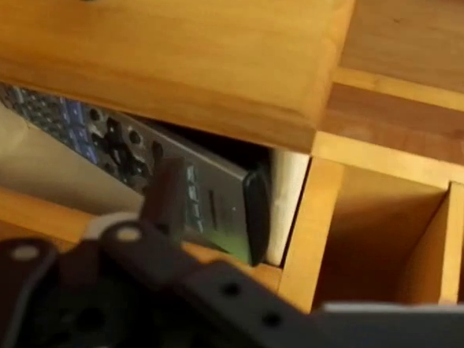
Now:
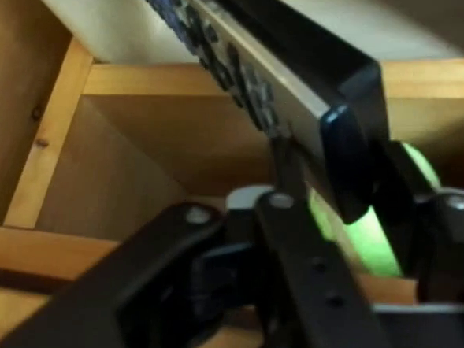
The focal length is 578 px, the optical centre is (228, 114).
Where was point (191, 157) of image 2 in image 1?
hidden
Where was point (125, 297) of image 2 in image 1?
on the gripper
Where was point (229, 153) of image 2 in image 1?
hidden
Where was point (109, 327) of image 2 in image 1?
on the gripper
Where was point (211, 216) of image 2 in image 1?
on the gripper
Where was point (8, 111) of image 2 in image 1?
out of view
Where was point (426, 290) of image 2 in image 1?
on the gripper
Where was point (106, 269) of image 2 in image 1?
on the gripper
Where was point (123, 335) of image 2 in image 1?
on the gripper
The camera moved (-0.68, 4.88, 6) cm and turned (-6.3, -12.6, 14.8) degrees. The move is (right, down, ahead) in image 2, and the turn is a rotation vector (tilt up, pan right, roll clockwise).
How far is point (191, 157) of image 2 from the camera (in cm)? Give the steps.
Same point in image 1: hidden, so can't triangulate
Depth ≈ 32.3 cm
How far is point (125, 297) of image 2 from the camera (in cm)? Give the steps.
Same point in image 1: it moves with the camera, so can't triangulate
Depth ≈ 9.5 cm
